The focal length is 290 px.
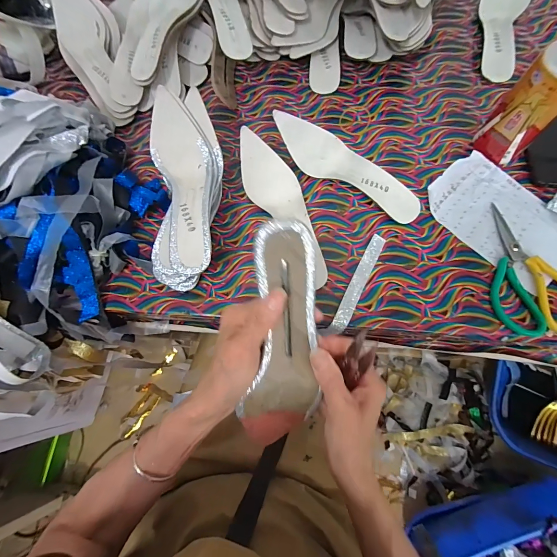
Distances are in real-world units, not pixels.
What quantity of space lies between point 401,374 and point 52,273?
101.7 cm

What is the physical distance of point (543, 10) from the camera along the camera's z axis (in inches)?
21.53

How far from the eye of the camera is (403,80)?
0.522 metres

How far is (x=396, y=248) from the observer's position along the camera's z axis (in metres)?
0.429

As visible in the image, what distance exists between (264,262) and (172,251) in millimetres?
173

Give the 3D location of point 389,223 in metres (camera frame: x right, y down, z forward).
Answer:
(0.167, -0.083, 0.438)

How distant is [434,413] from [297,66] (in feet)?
3.467

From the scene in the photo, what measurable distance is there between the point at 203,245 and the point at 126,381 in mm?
973

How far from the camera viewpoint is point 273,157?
17.56 inches

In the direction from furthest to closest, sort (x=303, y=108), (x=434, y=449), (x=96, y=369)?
(x=434, y=449) → (x=96, y=369) → (x=303, y=108)

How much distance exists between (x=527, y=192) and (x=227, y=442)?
58.2 centimetres

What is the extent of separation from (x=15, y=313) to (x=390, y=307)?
1.798ft

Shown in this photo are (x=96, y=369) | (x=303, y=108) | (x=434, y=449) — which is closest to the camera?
(x=303, y=108)

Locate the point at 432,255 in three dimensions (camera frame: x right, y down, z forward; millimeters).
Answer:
(225, -34, 425)

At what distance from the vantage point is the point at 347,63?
1.756 feet

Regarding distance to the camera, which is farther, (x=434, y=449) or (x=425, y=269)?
(x=434, y=449)

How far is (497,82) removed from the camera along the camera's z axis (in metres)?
0.501

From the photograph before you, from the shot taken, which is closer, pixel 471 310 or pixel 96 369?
pixel 471 310

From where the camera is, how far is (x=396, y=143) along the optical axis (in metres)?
0.484

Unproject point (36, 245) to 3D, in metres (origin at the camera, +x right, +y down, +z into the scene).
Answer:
(-0.321, -0.044, 0.388)

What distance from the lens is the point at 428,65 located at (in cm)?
53.0

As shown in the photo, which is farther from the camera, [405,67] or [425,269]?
[405,67]

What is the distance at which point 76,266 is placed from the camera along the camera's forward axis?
0.403 m
